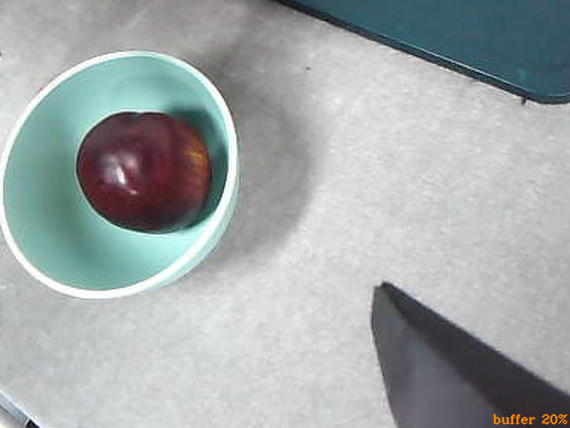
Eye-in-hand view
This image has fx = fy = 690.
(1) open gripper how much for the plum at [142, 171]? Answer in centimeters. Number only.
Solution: 6.3
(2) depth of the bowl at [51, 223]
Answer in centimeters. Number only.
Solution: 33.4
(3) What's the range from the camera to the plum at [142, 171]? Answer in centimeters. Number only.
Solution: 30.6
